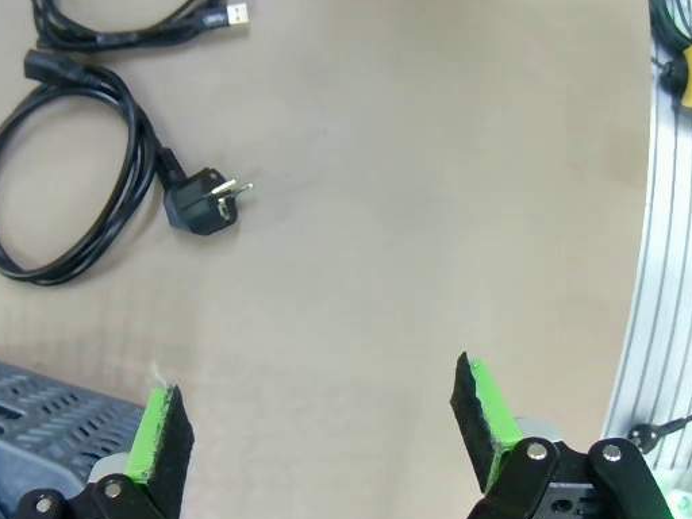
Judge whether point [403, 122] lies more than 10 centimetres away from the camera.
Yes.
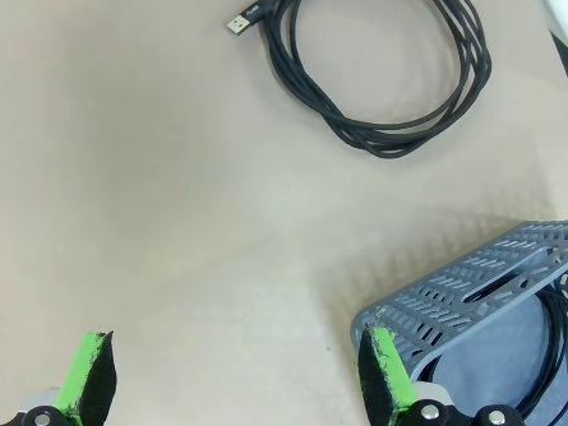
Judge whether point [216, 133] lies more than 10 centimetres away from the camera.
Yes.
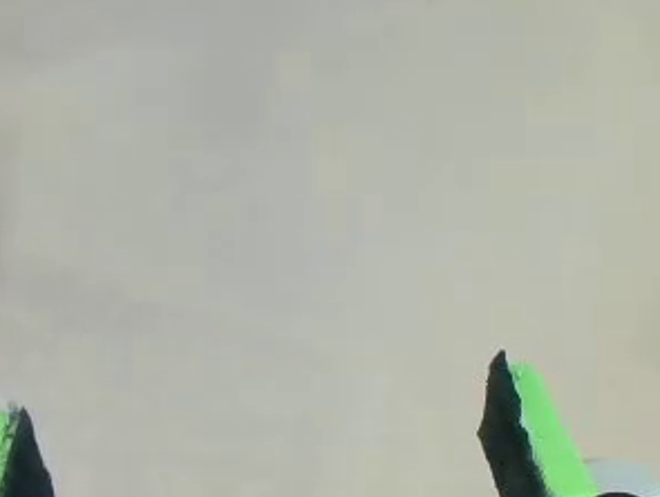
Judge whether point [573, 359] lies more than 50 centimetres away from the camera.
No.
